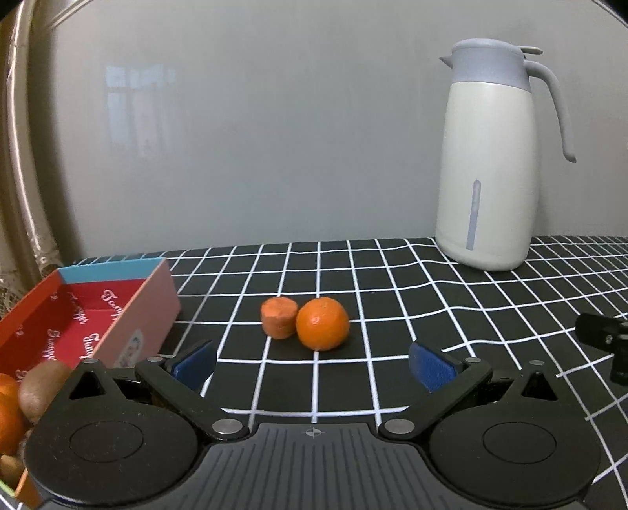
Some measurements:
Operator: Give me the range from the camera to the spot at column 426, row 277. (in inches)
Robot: 11.6 inches.
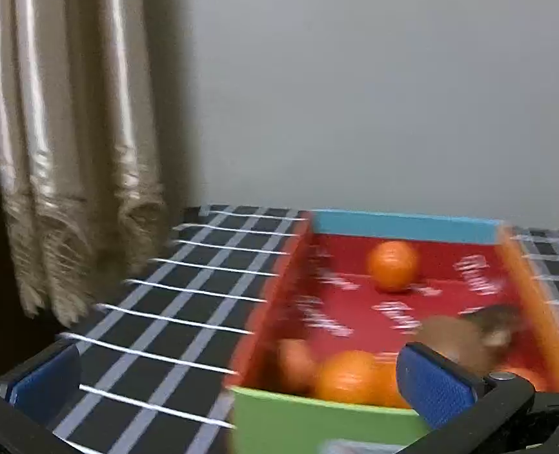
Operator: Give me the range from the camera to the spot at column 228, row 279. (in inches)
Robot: 16.4 inches.
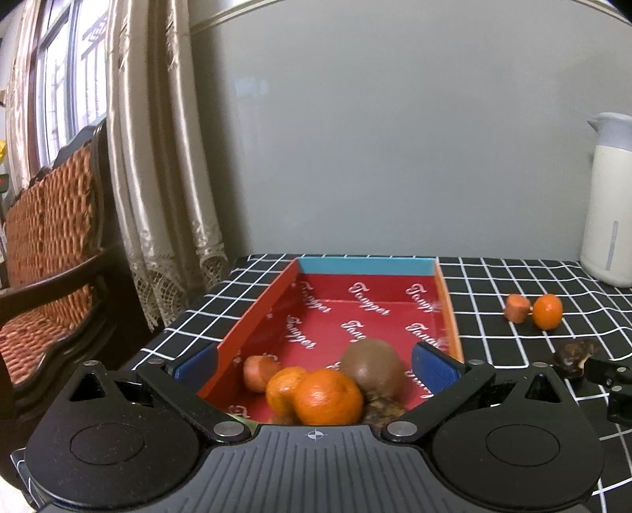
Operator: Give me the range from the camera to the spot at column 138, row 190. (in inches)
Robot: 18.5 inches.
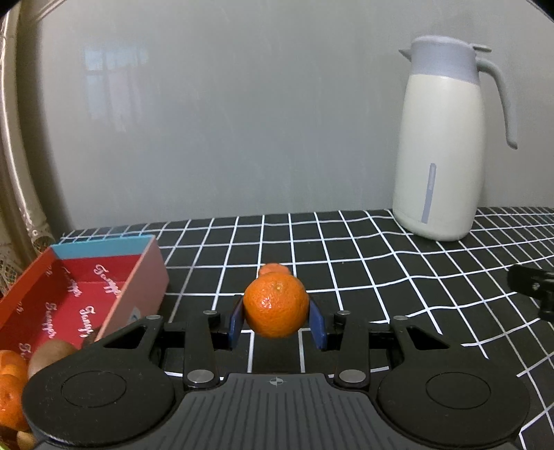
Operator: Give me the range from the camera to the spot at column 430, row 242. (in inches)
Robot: 11.7 inches.
